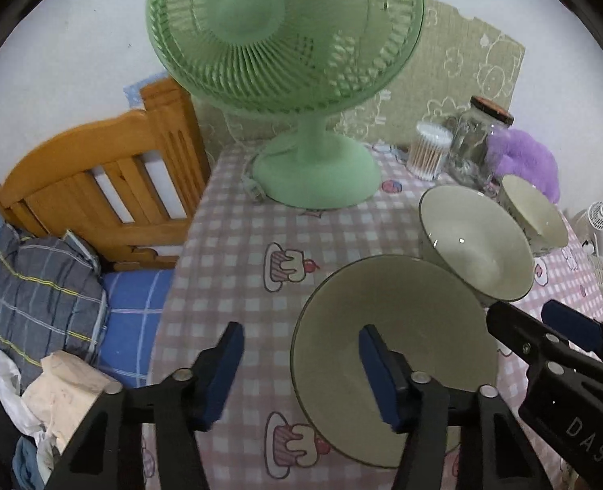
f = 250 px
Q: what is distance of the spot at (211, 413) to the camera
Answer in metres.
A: 0.061 metres
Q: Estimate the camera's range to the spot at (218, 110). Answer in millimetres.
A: 348 millimetres
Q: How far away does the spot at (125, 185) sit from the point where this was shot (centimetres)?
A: 41.9 centimetres
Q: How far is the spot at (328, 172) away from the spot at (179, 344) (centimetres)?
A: 24.7 centimetres
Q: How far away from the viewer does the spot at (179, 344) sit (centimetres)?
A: 18.1 centimetres
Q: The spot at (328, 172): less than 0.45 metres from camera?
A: yes
